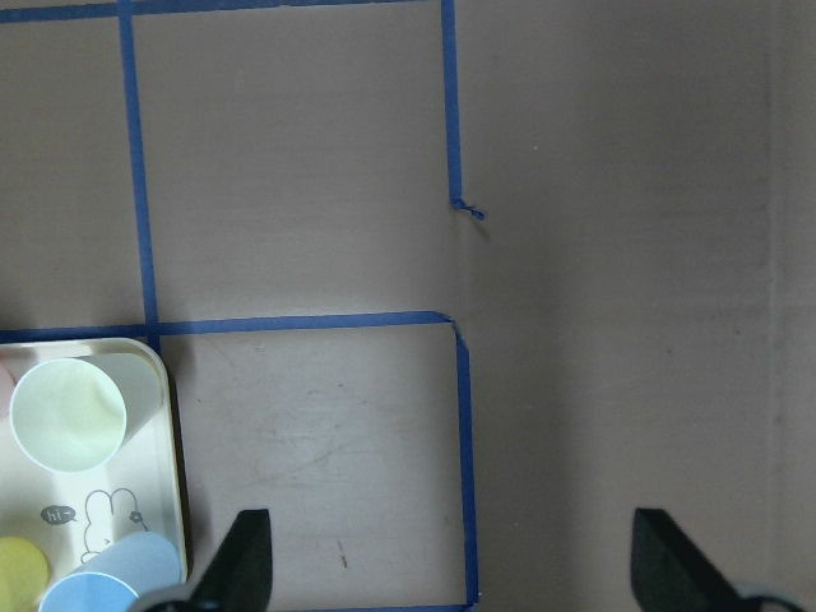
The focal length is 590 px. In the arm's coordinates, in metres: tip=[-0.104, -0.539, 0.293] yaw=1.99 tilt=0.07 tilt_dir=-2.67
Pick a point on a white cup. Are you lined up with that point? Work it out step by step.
White cup: pixel (78, 408)
Where the gripper would land: (432, 365)
Offset right in the picture ~ -0.278 m
Offset up in the picture ~ -0.029 m
Picture right, in the arm's axes = (cos(yaw), sin(yaw)) = (cos(1.99), sin(1.99)) = (-0.407, 0.913)
Picture up, in the arm's axes = (-sin(yaw), cos(yaw)) = (-0.913, -0.407)
Move = offset right * picture right + offset up * picture up = -0.278 * (-0.407, 0.913) + (-0.029) * (-0.913, -0.407) = (0.140, -0.242) m
New position = tip + move = (-0.104, -0.539) + (0.140, -0.242) = (0.036, -0.781) m
Length of the move = sqrt(0.140**2 + (-0.242)**2) = 0.280 m
Lined up (within 0.02 m)? 0.280 >= 0.02, so no
